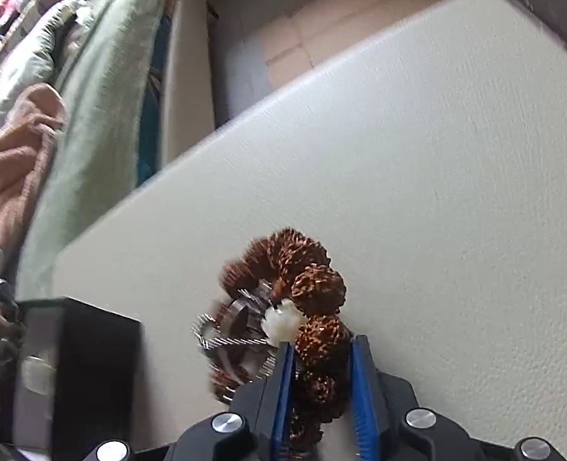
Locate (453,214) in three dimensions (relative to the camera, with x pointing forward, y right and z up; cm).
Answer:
(15.1, 7.2, 0.7)

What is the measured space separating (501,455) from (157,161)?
24.86 inches

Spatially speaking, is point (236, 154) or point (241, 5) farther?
point (241, 5)

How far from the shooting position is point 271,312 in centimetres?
12.5

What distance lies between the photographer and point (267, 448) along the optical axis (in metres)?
0.069

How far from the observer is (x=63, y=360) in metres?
0.172

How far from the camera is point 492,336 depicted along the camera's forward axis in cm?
12.3

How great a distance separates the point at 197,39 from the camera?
1.046 m

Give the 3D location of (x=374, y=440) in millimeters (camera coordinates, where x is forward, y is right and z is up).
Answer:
(67, 18, -42)

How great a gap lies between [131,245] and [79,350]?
10.3 cm

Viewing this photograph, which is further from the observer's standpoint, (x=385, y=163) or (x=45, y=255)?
(x=45, y=255)

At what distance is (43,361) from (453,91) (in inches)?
11.24

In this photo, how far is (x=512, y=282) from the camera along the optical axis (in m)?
0.126

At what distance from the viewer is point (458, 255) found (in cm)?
14.3

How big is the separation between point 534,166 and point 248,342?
138 mm

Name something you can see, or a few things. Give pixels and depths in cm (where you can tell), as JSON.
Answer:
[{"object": "tabletop", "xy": [506, 197], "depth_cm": 13.9}, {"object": "white flower bead", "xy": [281, 322], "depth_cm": 11.9}, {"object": "black box", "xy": [84, 378], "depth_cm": 18.1}, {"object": "brown bumpy bead bracelet", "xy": [313, 297]}, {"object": "shiny silver chain", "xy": [232, 341]}, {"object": "green cover", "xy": [95, 73], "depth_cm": 57.8}]

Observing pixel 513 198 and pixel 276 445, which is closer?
pixel 276 445

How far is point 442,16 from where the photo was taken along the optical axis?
0.197 metres
